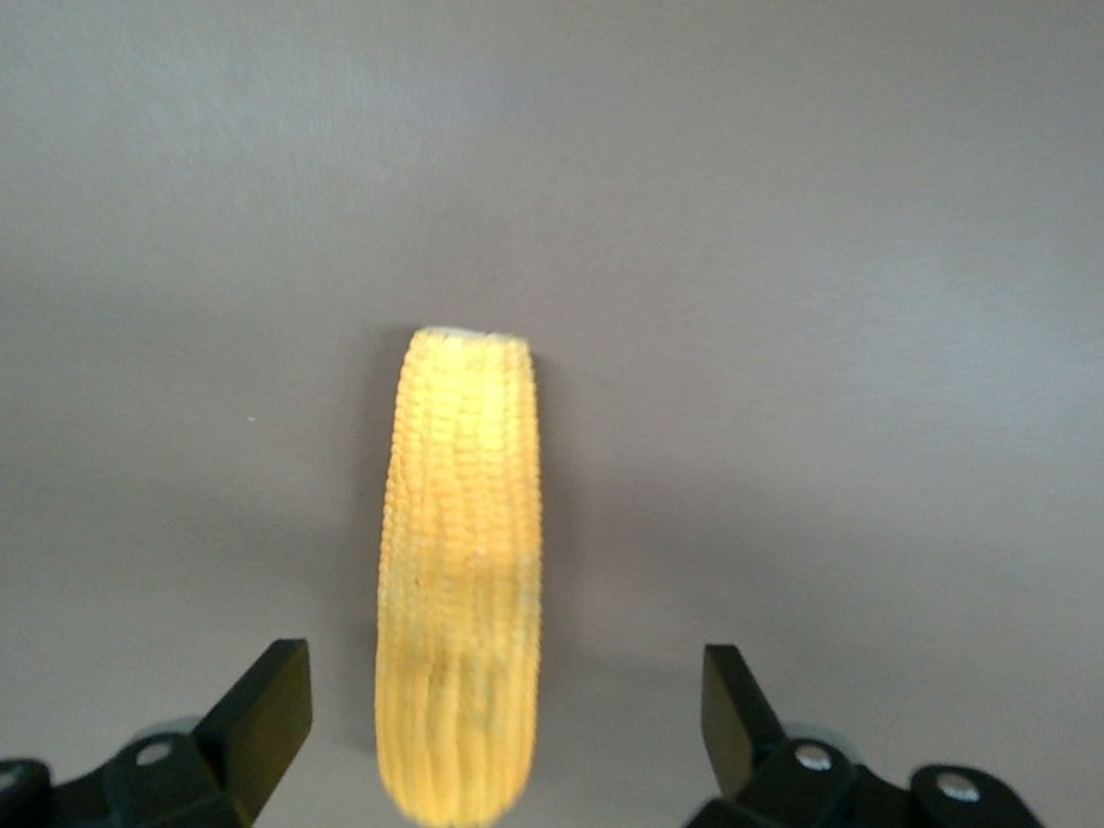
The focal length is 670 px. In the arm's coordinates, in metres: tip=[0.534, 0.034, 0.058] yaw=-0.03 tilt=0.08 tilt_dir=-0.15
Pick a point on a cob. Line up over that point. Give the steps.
Cob: pixel (459, 587)
Where the gripper would land: (510, 613)
Offset right in the image ≈ -0.014 m
Offset up in the image ≈ 0.010 m
Image right, in the arm's axes = (cos(yaw), sin(yaw)) = (cos(-0.03), sin(-0.03)) = (1.000, -0.030)
Image up, in the arm's axes = (-sin(yaw), cos(yaw)) = (0.030, 1.000)
Move = offset right × image right + offset up × image up = -0.014 × (1.000, -0.030) + 0.010 × (0.030, 1.000) = (-0.014, 0.010) m
Goal = tip + move = (0.534, 0.034) + (-0.014, 0.010) = (0.520, 0.044) m
Distance to move = √((-0.014)² + 0.010²) = 0.017 m
Lined up to begin with (within 0.02 m)? 0.017 < 0.02, so yes
